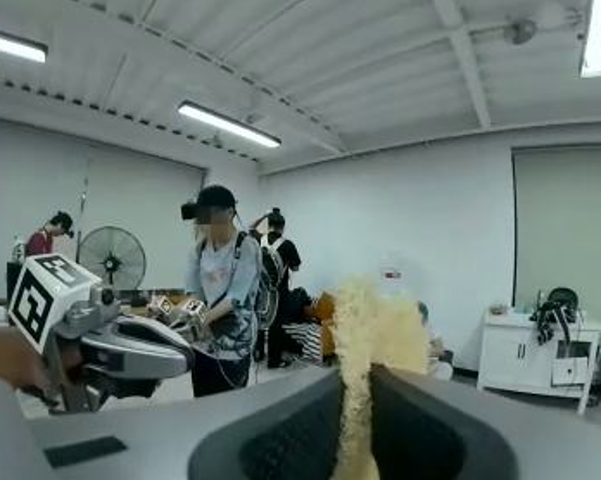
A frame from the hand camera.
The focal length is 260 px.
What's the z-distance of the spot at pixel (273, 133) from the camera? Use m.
3.538 m.

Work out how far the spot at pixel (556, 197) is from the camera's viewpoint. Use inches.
70.3 in.

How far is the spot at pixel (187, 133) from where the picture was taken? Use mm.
3682 mm.

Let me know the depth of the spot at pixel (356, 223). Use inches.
132.5 in.

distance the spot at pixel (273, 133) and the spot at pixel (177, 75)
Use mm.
1664 mm.

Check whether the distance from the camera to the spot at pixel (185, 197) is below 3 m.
No.

